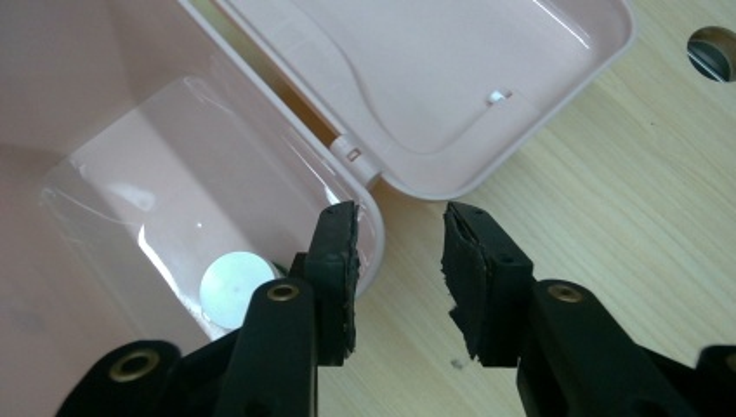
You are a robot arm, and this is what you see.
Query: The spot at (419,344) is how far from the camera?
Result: 241 millimeters
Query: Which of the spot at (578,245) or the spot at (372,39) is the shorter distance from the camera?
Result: The spot at (372,39)
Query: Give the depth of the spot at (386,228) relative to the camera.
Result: 258 millimeters
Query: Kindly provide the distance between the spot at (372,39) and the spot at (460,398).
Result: 216 millimeters
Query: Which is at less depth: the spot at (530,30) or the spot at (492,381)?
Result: The spot at (530,30)
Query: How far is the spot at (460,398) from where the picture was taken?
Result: 234 millimeters
